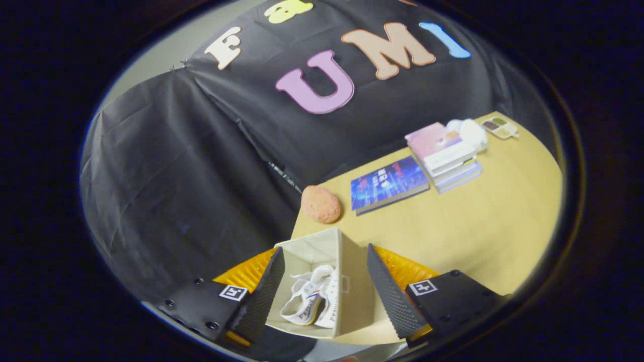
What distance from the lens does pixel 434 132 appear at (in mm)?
486

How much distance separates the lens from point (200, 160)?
559mm

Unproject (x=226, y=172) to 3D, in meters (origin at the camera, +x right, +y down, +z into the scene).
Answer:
(-0.463, -0.081, 0.666)

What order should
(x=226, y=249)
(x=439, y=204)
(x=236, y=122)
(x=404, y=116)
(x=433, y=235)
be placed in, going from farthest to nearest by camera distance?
1. (x=236, y=122)
2. (x=404, y=116)
3. (x=226, y=249)
4. (x=439, y=204)
5. (x=433, y=235)

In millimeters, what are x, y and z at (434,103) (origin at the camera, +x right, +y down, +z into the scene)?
(496, -441, 536)

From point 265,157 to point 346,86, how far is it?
1.923 feet

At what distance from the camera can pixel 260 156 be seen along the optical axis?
836 mm

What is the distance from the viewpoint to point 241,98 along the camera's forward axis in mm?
651

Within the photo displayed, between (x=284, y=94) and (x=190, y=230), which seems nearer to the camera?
(x=190, y=230)

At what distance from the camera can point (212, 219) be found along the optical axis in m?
0.529

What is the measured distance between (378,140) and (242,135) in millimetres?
709

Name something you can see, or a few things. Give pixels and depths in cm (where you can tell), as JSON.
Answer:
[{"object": "wooden table", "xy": [478, 226]}, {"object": "small tray", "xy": [500, 127]}, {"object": "blue book", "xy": [387, 183], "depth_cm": 52.8}, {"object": "round pinkish-orange sponge-like ball", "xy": [321, 204], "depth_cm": 57.3}, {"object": "beige fabric storage box", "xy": [352, 281], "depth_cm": 26.3}]

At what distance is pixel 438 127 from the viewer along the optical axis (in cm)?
49.6

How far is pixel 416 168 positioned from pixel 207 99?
1090 millimetres

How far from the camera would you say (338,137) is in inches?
30.45

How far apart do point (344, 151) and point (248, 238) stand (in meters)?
0.661

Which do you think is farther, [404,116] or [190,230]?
[404,116]

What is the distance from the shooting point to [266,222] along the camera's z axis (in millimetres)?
764
